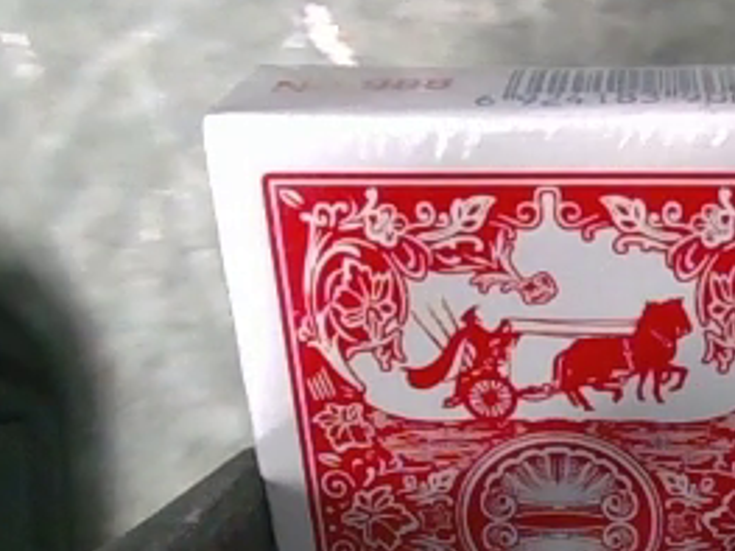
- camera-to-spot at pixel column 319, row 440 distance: 13.0 centimeters
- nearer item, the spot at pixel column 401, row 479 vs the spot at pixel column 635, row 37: the spot at pixel column 401, row 479
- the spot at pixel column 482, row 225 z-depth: 11.6 centimeters
